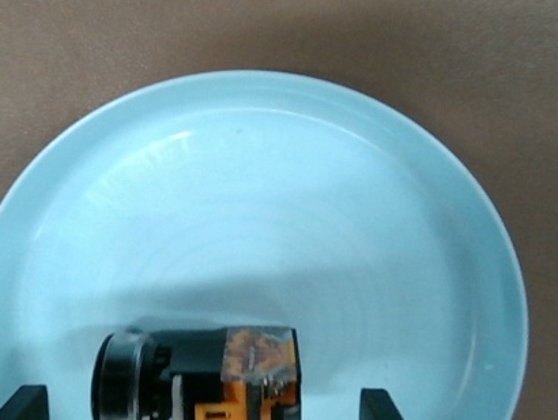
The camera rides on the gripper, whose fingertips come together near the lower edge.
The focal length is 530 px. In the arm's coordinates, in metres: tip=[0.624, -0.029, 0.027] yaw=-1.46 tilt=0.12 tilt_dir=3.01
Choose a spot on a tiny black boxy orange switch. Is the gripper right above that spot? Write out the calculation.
Tiny black boxy orange switch: at (202, 394)
Going straight down, the gripper lands at: (203, 416)
Error right in the picture ≈ 0.000 m
Error up in the picture ≈ 0.007 m
Picture right, in the arm's axes = (cos(yaw), sin(yaw)) = (cos(-1.46), sin(-1.46)) = (0.111, -0.994)
Picture up, in the arm's axes = (-sin(yaw), cos(yaw)) = (0.994, 0.111)
Move = error right · picture right + error up · picture up = 0.000 · (0.111, -0.994) + 0.007 · (0.994, 0.111) = (0.007, 0.001) m
New position = tip + move = (0.624, -0.029) + (0.007, 0.001) = (0.631, -0.028) m
Length of the move = √(0.007² + 0.001²) = 0.007 m
Lined up (within 0.02 m)? 0.007 < 0.02, so yes
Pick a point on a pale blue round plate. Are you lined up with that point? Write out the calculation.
Pale blue round plate: at (342, 212)
Going straight down, the gripper lands at: (203, 416)
Error right in the picture ≈ 0.046 m
Error up in the picture ≈ 0.059 m
Picture right, in the arm's axes = (cos(yaw), sin(yaw)) = (cos(-1.46), sin(-1.46)) = (0.111, -0.994)
Picture up, in the arm's axes = (-sin(yaw), cos(yaw)) = (0.994, 0.111)
Move = error right · picture right + error up · picture up = 0.046 · (0.111, -0.994) + 0.059 · (0.994, 0.111) = (0.064, -0.039) m
New position = tip + move = (0.624, -0.029) + (0.064, -0.039) = (0.688, -0.068) m
Length of the move = √(0.064² + (-0.039)²) = 0.075 m
Lined up (within 0.02 m)? 0.075 ≥ 0.02, so no
